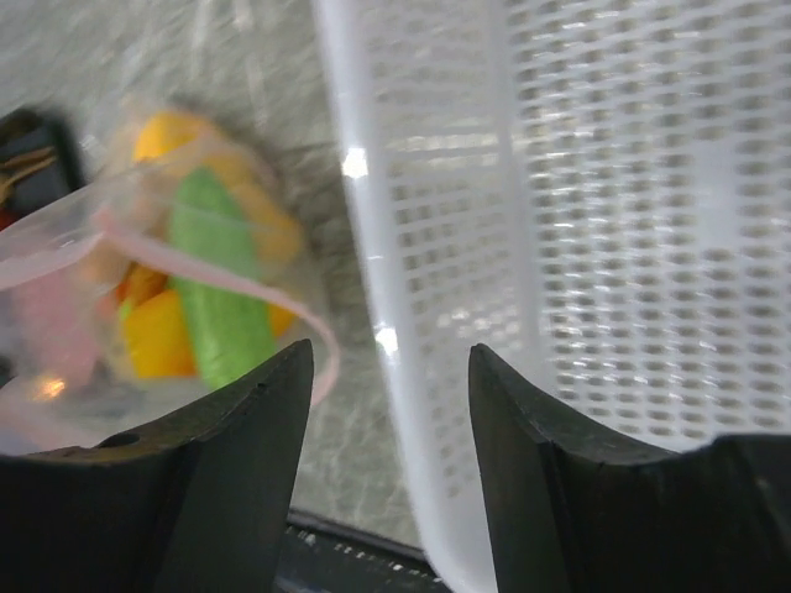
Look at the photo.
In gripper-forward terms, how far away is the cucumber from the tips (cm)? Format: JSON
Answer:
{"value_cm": 7.0}
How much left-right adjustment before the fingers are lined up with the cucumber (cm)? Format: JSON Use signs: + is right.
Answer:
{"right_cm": -9.0}
